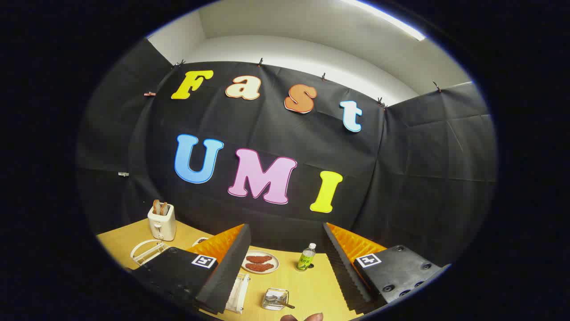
Does the spot at pixel [203, 70] or the bottle at [306, 257] sit farther from the camera?
The spot at pixel [203, 70]
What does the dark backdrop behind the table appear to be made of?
Black fabric
What is the distance between the camera and the spot at pixel [331, 120]?
36.7 inches
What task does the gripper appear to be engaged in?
Handling items on a table
Checking: how far is the spot at pixel [188, 122] from my camera right now?
30.0 inches
Next: the spot at pixel [333, 96] or the spot at pixel [396, 157], which is closer to the camera?
The spot at pixel [396, 157]
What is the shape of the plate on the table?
The plate is round.
